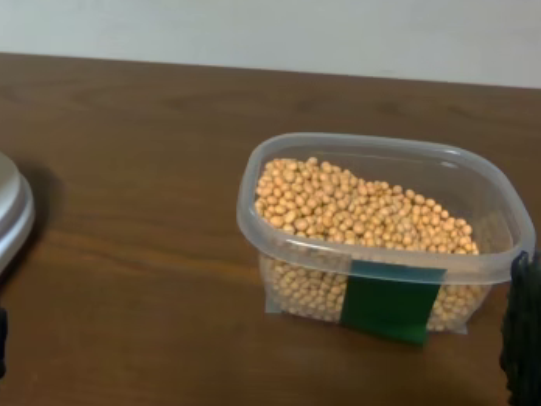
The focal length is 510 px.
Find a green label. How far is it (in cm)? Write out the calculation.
Pixel: (384, 305)
Opposite edges: (347, 288), (431, 307)
Span in pixels = √((431 - 347)² + (307 - 288)²) = 86 px
Real span ≈ 4.4 cm
Depth = focal length · real span / span in pixels = 510 · 4.4 / 86 = 26.1 cm
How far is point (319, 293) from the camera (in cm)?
27.2
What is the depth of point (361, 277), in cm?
24.5
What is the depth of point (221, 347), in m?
0.279
